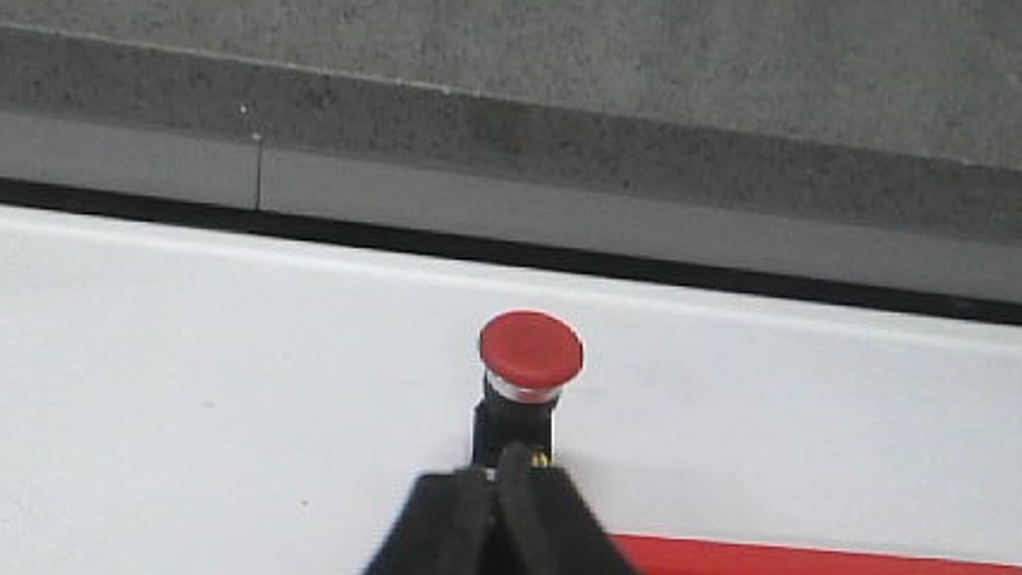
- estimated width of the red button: 37 millimeters
